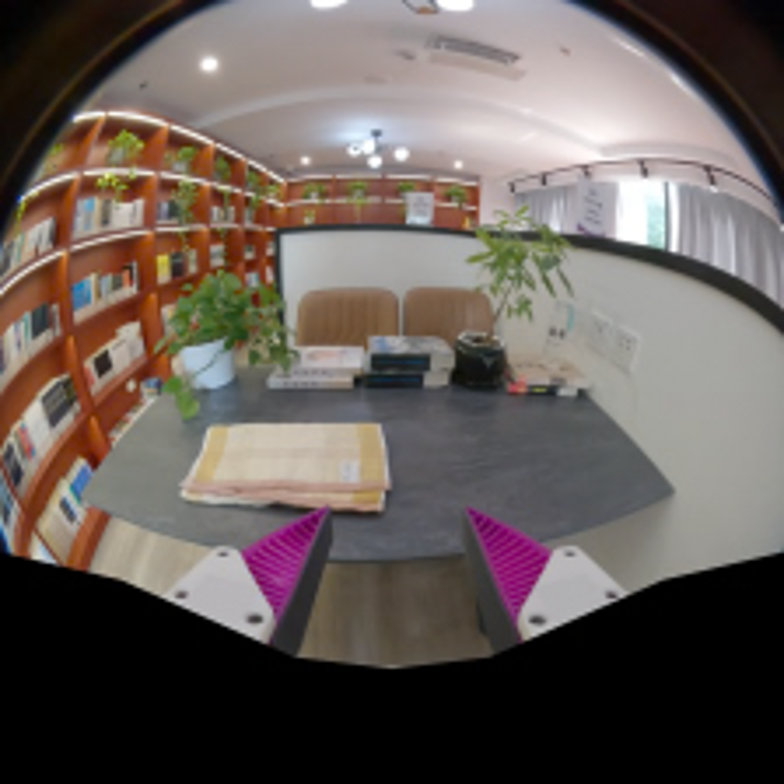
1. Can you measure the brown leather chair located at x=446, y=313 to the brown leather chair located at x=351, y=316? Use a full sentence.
The direct distance between the brown leather chair located at x=446, y=313 and the brown leather chair located at x=351, y=316 works out to 0.413 meters.
